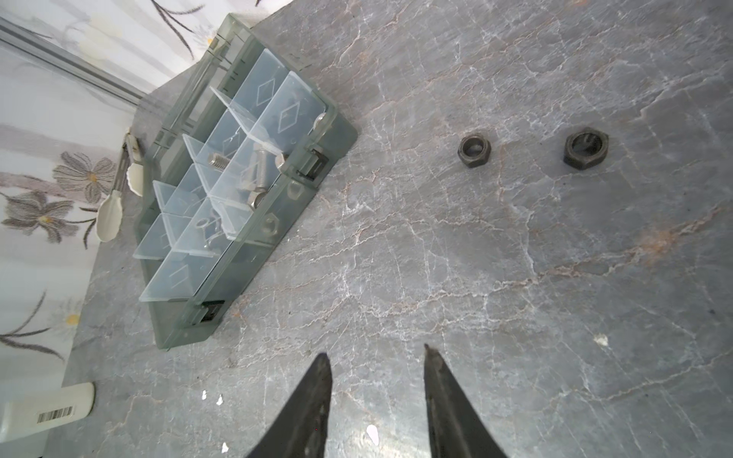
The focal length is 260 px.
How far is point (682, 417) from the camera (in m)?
0.126
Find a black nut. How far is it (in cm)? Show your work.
Position in the image: (586, 145)
Edge pixels: (583, 169), (589, 128)
Span in the image = √((589 − 583)² + (169 − 128)²) = 41 px
Actual span ≈ 2.4 cm
Distance = focal length × actual span ÷ span in the image = 260 × 2.4 ÷ 41 = 15.2 cm
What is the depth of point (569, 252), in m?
0.161
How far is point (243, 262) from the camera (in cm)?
26.4
